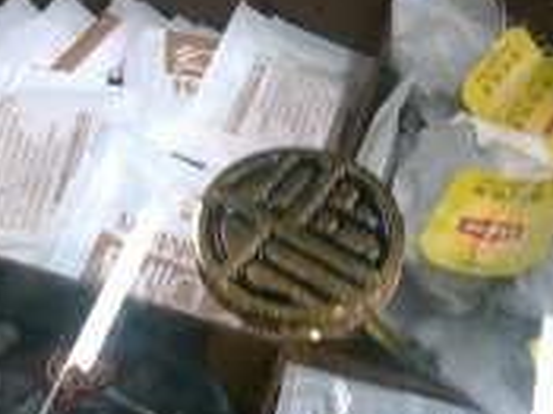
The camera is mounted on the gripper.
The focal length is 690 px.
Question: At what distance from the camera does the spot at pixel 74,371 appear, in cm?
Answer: 14.2 centimeters from the camera.

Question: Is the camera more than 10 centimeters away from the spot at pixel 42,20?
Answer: Yep.

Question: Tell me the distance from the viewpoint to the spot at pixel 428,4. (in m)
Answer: I'd say 0.198 meters.

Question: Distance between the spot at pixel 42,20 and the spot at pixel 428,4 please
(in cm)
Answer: Best guess: 12.0 centimeters.

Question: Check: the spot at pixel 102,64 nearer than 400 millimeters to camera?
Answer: Yep.

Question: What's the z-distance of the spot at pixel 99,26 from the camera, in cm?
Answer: That's 22.8 centimeters.

